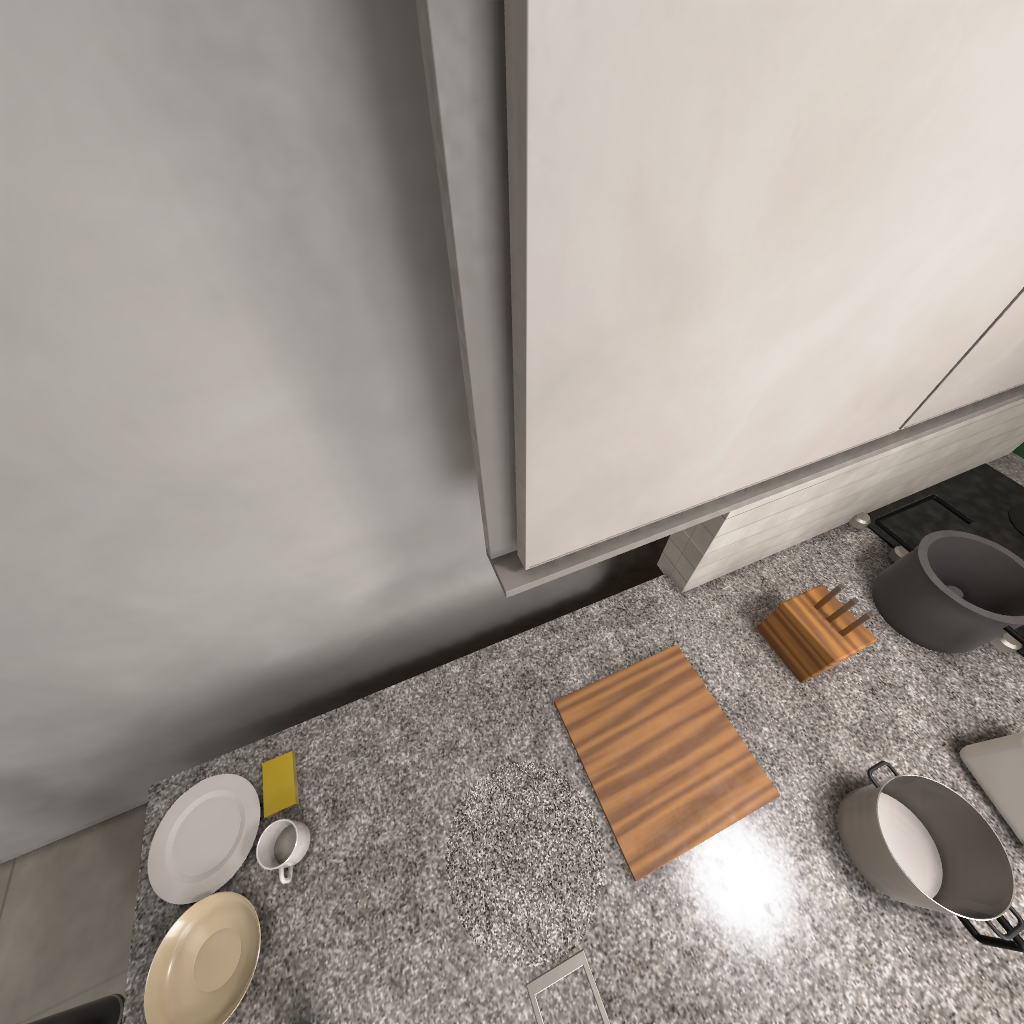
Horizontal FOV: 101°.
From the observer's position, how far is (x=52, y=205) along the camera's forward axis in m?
0.575

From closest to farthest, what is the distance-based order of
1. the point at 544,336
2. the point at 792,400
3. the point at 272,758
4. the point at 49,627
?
the point at 544,336 → the point at 792,400 → the point at 49,627 → the point at 272,758

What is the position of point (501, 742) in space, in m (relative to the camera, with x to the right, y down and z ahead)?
(-0.034, 0.748, 1.363)

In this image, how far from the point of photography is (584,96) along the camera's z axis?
0.390m

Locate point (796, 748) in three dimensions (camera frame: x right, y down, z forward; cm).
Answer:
(90.2, 75.0, 133.3)

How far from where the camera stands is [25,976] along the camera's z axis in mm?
1695

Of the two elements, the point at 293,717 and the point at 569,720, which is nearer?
the point at 569,720

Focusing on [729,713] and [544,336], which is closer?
[544,336]

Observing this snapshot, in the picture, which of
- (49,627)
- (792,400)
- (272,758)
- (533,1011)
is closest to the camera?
(792,400)

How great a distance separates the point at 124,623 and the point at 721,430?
162.0 cm

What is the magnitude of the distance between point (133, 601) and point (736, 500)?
1.657 metres

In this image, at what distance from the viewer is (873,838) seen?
1.065 meters

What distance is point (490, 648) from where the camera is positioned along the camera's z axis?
5.117 ft

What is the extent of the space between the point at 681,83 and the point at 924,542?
1764 millimetres

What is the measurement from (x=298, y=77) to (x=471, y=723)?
154.9 cm

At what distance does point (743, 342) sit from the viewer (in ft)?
2.361

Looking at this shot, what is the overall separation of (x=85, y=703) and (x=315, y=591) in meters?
0.800

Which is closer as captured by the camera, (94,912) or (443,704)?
(443,704)

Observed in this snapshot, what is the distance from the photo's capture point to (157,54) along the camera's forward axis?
52.1 cm

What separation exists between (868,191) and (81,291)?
1.174 metres

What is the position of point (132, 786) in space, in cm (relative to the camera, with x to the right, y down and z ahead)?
(-169.3, 122.4, 187.5)

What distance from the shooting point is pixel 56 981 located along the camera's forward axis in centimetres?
168.4

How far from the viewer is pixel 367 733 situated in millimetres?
1389
